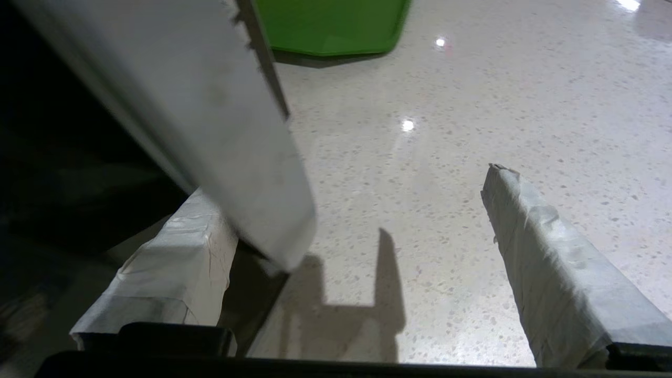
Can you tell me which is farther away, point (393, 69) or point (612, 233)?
Point (393, 69)
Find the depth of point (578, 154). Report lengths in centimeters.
28.6 centimeters
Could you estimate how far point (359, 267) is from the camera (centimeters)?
25.3 centimeters
